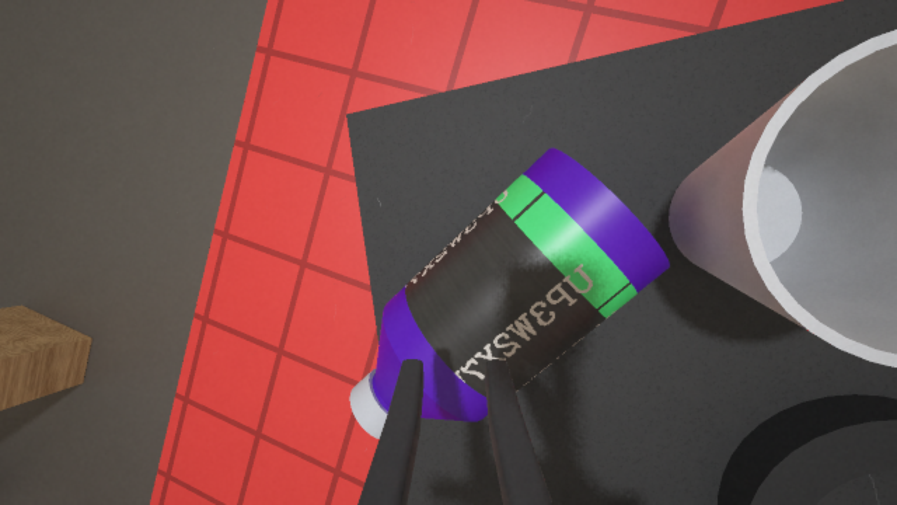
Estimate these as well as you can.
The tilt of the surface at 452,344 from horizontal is 2°.
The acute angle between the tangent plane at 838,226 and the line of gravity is 7°.
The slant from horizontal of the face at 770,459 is 89°.
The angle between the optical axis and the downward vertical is 13°.
